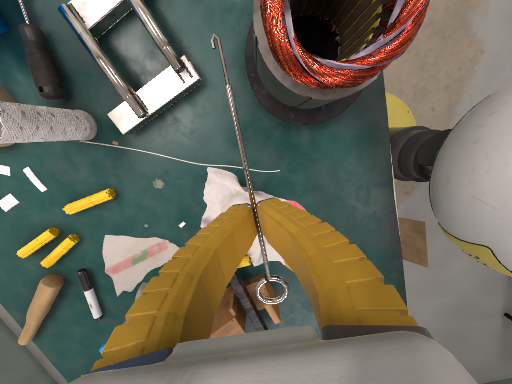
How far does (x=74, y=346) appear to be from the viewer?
51.1cm

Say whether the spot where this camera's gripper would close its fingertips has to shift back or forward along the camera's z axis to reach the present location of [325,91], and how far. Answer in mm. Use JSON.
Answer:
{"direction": "forward", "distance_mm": 48}

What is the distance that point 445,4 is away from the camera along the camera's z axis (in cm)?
92.5

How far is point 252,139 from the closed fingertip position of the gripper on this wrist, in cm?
22.8

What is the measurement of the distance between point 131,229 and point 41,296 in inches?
9.45

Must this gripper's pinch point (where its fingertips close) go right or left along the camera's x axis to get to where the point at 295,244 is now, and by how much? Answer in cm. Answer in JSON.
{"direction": "right", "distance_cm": 1.9}

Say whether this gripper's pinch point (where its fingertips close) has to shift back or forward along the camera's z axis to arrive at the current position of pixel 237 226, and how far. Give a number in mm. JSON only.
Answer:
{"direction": "back", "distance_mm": 34}

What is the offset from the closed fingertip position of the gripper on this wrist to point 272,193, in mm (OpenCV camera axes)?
(32, -19, 226)

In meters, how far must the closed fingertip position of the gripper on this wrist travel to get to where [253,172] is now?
0.22

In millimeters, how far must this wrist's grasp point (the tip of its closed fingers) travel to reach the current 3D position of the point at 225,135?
237

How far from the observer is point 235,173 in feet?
1.25

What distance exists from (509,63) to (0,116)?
5.962 ft

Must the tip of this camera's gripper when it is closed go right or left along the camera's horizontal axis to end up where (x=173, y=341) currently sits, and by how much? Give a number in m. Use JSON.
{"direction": "left", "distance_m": 0.026}

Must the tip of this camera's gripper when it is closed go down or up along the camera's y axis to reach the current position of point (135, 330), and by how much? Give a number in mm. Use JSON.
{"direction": "down", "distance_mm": 24}

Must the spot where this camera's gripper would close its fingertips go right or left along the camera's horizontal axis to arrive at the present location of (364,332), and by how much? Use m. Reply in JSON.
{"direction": "right", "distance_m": 0.026}

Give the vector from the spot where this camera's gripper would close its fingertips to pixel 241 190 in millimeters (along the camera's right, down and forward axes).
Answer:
(-27, -24, 201)

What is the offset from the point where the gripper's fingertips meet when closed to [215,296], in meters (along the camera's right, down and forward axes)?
(-0.021, 0.031, -0.066)

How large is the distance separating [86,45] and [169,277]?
14.68 inches

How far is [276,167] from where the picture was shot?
1.241ft

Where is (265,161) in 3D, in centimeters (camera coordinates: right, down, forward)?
(1.8, -5.7, 37.5)
